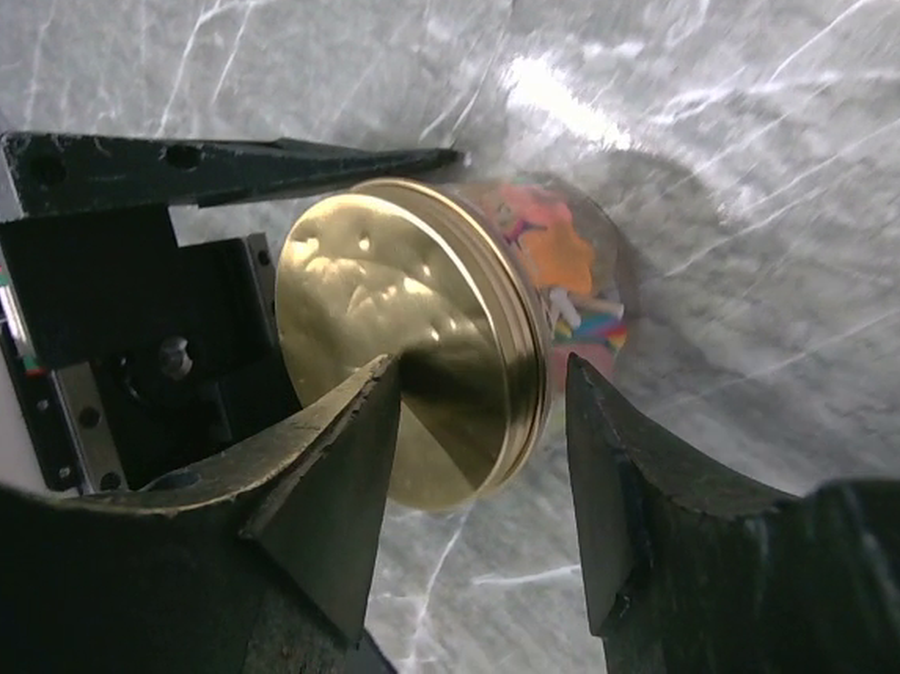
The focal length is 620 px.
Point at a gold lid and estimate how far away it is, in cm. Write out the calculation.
Location: (391, 269)
Opposite edges: (302, 217), (528, 455)
Apparent size = √((528 - 302)² + (455 - 217)²) = 328 px
Real size ≈ 8.1 cm
Depth = focal length · real size / apparent size = 620 · 8.1 / 328 = 15.3 cm
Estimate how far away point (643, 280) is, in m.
0.18
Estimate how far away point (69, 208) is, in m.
0.16
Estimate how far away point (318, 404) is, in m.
0.11
